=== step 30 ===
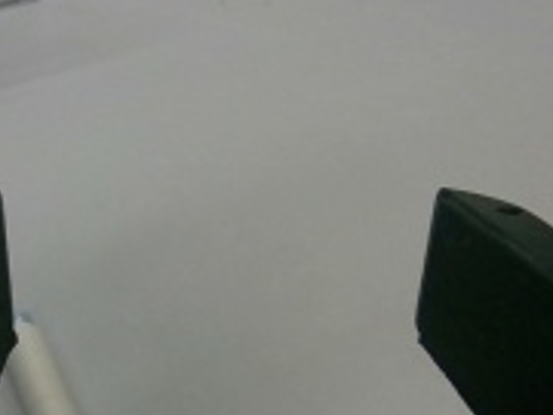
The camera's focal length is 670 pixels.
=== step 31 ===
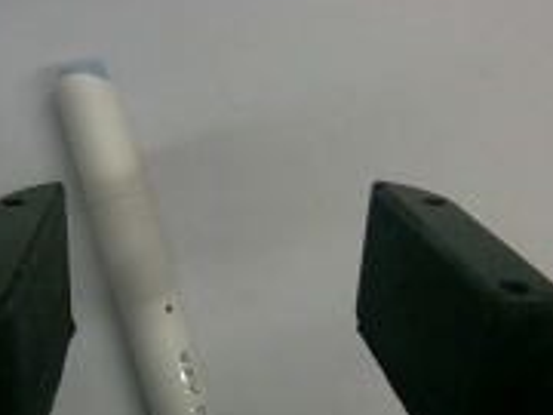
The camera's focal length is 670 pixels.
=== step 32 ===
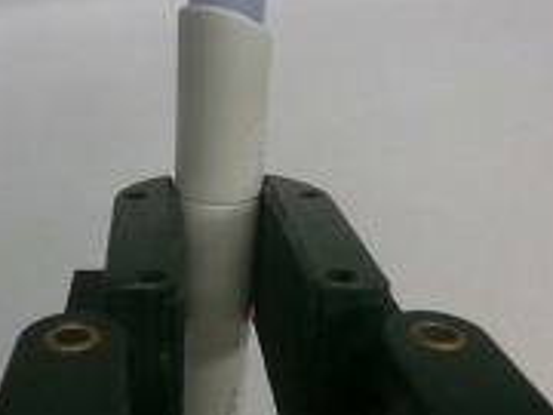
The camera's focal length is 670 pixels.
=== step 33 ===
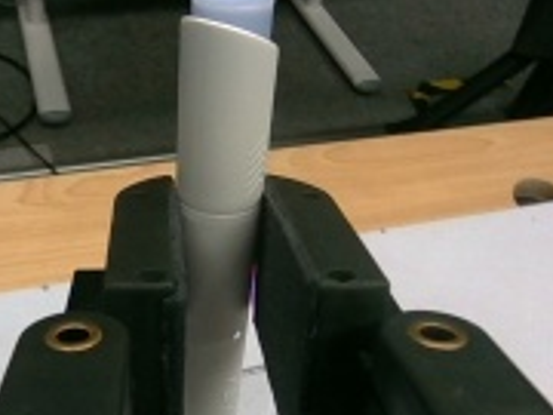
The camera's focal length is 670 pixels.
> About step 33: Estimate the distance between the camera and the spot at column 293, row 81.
69 in.
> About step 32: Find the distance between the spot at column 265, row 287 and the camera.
4 in.
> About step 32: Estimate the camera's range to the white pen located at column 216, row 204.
4 in.
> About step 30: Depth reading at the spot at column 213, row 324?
9 in.
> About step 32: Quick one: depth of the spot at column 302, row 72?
8 in.
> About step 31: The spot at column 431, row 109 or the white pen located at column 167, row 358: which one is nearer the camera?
The white pen located at column 167, row 358.
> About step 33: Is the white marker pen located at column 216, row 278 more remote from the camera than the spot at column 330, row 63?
No.
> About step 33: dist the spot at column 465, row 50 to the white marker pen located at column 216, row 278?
81 in.
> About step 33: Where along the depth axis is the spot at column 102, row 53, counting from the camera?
67 in.
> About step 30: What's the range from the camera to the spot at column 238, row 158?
10 in.
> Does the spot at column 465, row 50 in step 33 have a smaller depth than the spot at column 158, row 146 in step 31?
No.
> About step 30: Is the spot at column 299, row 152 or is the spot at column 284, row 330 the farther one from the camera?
The spot at column 299, row 152.
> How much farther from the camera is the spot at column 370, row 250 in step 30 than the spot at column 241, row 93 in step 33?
6 in.
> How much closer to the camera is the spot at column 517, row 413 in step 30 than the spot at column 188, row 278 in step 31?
2 in.
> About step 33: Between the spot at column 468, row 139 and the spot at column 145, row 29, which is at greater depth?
The spot at column 145, row 29.
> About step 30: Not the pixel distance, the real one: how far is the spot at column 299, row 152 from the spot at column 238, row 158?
1 in.
